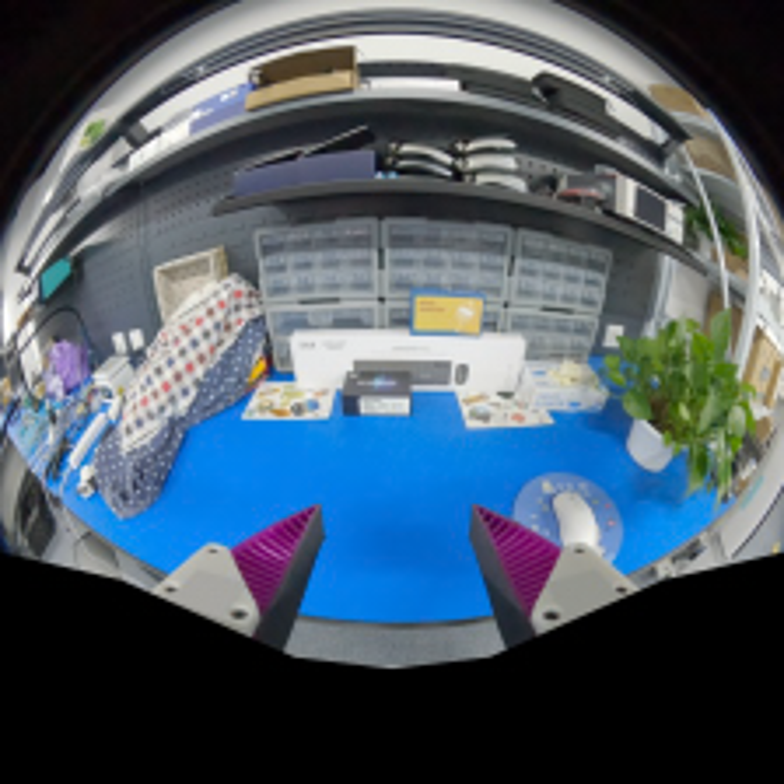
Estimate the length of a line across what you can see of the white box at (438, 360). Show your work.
True size ≈ 53.3 cm
Edges: (291, 356), (522, 363)
Size in pixels = √((522 - 291)² + (363 - 356)²) = 231 px
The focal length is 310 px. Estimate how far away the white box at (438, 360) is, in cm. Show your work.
Distance = focal length · true size / size in pixels = 310 · 53.3 / 231 = 71.5 cm
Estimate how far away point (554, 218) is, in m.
0.653
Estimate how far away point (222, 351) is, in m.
0.629
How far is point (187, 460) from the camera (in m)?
0.513
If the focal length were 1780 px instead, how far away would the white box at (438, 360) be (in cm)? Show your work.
Distance = focal length · true size / size in pixels = 1780 · 53.3 / 231 = 410.7 cm
